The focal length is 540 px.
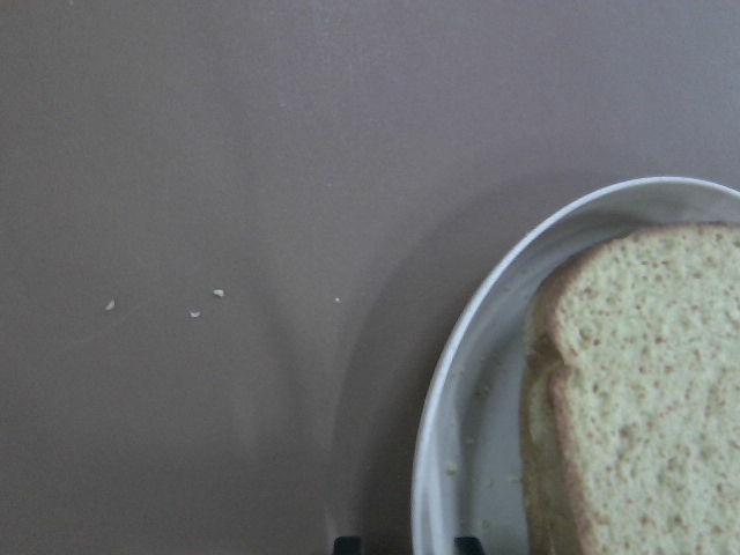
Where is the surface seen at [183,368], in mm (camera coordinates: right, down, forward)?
(-53, 25, 151)

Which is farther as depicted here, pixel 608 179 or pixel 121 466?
pixel 608 179

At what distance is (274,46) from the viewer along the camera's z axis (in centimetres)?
16.7

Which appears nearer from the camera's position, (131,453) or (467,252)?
(131,453)

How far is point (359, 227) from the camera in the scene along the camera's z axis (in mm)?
171

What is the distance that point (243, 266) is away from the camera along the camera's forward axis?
0.521 ft

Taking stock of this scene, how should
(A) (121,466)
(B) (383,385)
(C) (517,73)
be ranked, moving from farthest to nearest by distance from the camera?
(C) (517,73)
(B) (383,385)
(A) (121,466)

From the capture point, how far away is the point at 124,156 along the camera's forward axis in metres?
0.150

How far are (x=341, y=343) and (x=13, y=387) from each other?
88 mm

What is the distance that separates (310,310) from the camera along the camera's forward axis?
0.539 feet

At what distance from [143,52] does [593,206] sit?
0.488ft

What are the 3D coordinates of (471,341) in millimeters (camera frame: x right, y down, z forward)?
(33, 20, 175)

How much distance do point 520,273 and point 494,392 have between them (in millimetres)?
41

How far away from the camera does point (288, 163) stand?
0.543ft

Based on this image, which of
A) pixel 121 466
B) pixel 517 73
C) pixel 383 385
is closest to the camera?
pixel 121 466

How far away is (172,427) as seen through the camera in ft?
0.490

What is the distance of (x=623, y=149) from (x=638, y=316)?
0.280 ft

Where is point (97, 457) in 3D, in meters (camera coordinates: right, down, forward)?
(-0.073, 0.047, 0.143)

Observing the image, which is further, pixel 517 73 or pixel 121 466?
pixel 517 73

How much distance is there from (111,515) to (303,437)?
54 mm

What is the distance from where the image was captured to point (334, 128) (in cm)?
17.1

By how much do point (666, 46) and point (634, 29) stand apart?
0.017 m

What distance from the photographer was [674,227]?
16.3cm
